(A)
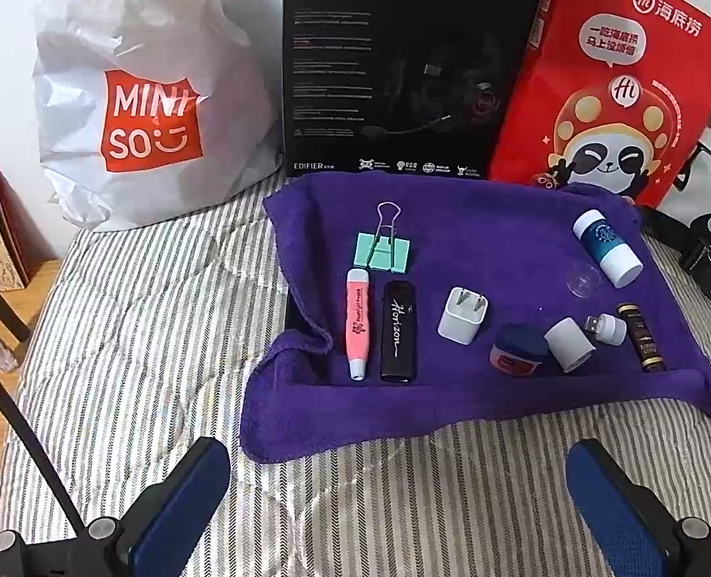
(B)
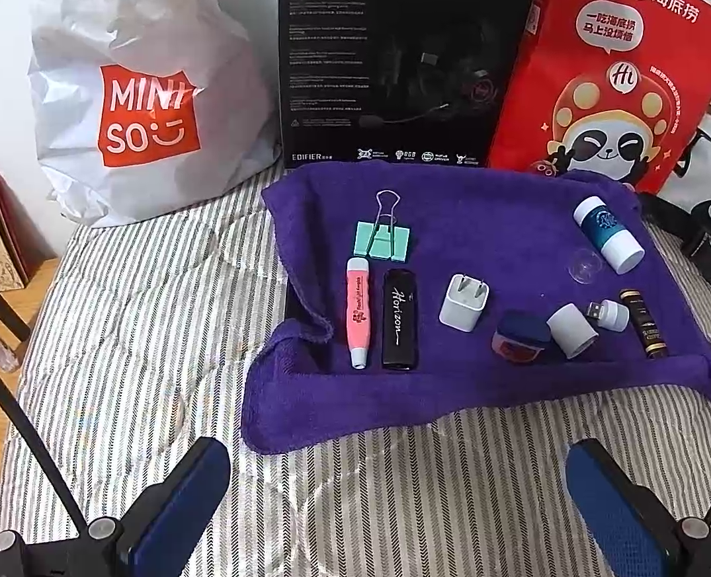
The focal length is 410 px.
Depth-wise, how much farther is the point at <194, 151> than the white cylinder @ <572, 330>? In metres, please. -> Approximately 0.042 m.
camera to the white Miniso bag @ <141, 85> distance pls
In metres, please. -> Approximately 0.242 m.
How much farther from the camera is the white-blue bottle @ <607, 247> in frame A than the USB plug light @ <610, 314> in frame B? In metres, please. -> 0.049 m.
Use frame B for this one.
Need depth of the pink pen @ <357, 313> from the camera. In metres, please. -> Approximately 0.277 m.
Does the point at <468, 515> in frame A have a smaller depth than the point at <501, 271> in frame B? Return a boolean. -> True
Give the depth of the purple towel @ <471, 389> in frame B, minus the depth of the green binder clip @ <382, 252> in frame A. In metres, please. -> -0.095 m.
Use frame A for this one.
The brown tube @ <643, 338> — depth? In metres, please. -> Approximately 0.281 m.
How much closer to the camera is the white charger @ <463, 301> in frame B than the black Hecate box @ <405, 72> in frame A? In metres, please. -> 0.052 m.
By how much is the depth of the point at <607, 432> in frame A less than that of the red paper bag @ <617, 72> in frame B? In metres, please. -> 0.040 m.
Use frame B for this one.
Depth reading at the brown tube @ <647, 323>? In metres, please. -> Approximately 0.280 m.
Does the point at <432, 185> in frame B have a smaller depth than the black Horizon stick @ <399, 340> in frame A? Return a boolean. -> False
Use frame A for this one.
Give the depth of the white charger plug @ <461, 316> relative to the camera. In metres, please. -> Approximately 0.267 m.
